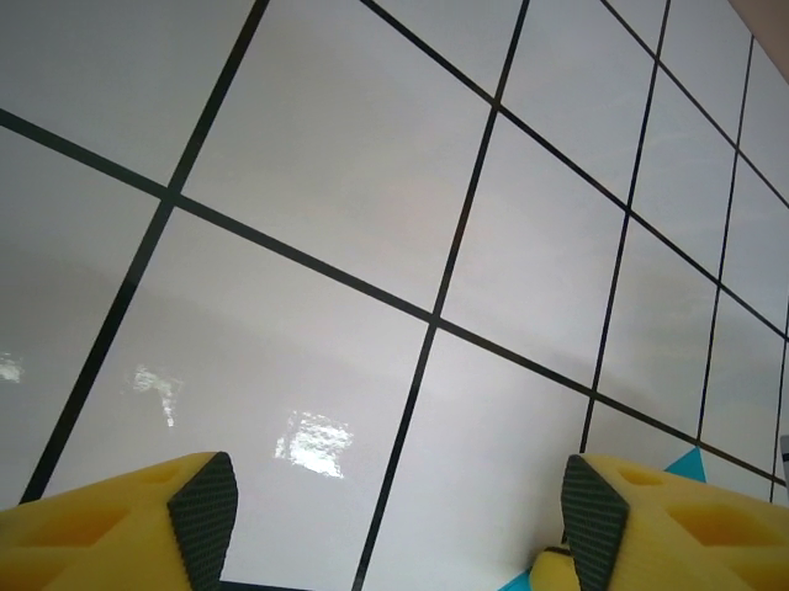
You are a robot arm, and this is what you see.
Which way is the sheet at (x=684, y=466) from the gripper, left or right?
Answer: Easy: right.
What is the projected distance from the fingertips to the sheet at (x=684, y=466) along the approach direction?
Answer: It's 0.132 m.
